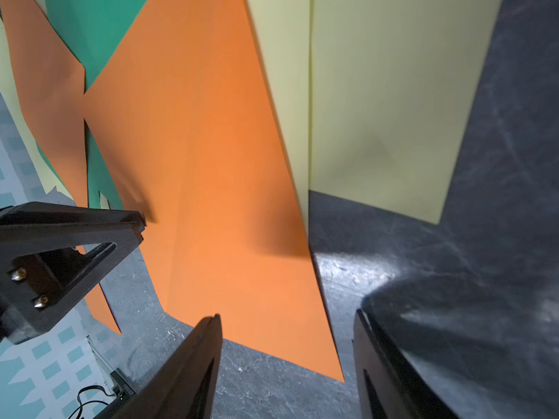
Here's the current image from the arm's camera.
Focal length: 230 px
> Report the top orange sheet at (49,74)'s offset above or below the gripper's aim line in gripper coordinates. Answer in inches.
In the end effector's frame, the vertical correction needed to align with the top orange sheet at (49,74) is 3.5 in up.
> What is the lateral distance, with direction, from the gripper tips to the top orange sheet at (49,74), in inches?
The arm's lateral step to align the jaws with the top orange sheet at (49,74) is 9.0 in left.
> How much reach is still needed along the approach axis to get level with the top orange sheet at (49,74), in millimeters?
The forward offset of the top orange sheet at (49,74) from the gripper's fingertips along the gripper's pointing direction is 190 mm.
